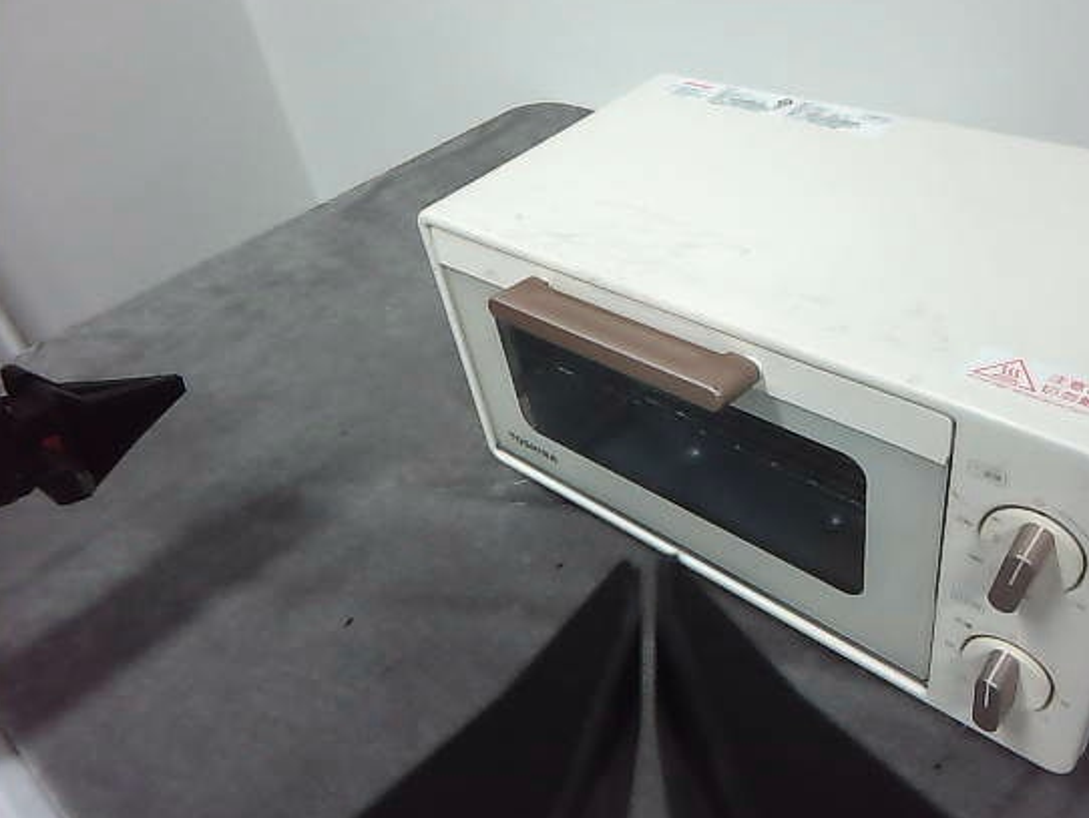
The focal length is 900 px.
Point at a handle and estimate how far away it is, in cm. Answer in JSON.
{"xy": [700, 374], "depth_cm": 36.0}
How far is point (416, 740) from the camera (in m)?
0.455
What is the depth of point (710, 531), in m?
0.472
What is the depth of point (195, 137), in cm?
138.8
